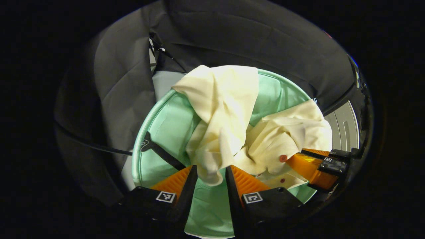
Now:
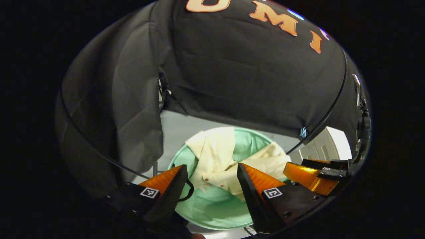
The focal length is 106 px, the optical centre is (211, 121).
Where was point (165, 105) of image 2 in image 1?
[158, 65]
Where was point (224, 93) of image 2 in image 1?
[230, 48]
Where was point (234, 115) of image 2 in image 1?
hidden
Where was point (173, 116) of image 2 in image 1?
[169, 76]
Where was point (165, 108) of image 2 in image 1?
[158, 69]
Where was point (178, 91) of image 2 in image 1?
[173, 49]
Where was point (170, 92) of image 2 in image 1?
[163, 49]
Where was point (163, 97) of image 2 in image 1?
[156, 57]
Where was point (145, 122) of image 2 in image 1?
[134, 85]
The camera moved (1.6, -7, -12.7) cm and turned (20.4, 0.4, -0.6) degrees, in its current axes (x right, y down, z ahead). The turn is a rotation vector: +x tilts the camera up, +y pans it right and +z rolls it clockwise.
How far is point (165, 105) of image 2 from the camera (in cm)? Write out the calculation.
In image 1: (158, 65)
Lens distortion: too large to triangulate
Depth by eye ≈ 89.1 cm
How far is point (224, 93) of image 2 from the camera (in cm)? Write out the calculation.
In image 1: (230, 48)
Lens distortion: too large to triangulate
Depth by eye ≈ 79.1 cm
